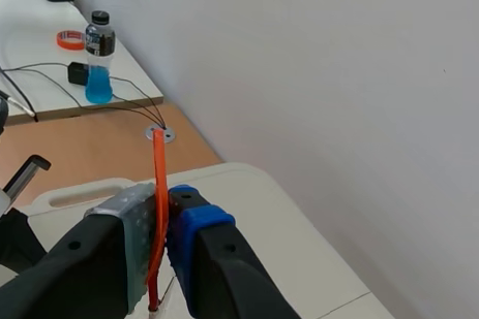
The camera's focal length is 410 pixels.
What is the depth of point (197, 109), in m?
1.02
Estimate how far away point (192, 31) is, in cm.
95.4
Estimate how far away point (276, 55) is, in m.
0.75
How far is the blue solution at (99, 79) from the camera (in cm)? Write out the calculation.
Physical size ≈ 9.1 cm
Edges: (99, 66), (99, 103)
Size in pixels = 103 - 66 = 37 px
Distance = focal length * physical size / size in pixels = 410 * 9.1 / 37 = 100.8 cm
